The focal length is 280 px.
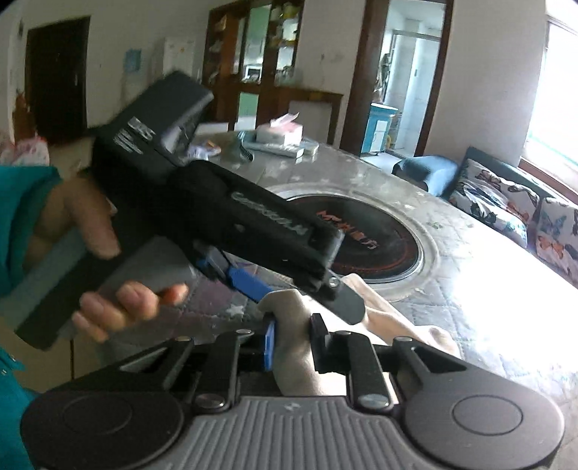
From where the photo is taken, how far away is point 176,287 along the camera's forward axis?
6.45 inches

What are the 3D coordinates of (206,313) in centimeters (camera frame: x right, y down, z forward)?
(-7.5, 7.0, 23.7)

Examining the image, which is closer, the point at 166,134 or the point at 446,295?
the point at 166,134

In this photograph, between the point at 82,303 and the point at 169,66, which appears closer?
the point at 82,303

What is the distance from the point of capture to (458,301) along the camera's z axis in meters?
0.28

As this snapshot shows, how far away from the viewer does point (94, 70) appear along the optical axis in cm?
280.3

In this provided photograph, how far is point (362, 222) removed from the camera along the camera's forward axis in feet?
1.41

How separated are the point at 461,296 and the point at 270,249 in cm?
27.8

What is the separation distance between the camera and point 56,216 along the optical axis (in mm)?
125

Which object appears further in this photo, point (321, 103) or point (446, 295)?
point (321, 103)

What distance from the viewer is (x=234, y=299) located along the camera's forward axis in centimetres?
25.7

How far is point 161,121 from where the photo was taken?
0.450 ft

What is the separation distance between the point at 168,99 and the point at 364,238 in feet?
1.04

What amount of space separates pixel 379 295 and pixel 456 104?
2124 millimetres

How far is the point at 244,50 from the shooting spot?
3772mm

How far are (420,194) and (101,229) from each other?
2.024 ft

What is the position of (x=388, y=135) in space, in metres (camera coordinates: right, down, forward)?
(1.448, -1.466, 3.718)

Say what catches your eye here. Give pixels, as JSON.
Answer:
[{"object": "teal sleeve", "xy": [15, 218]}, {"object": "garment", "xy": [292, 330]}]
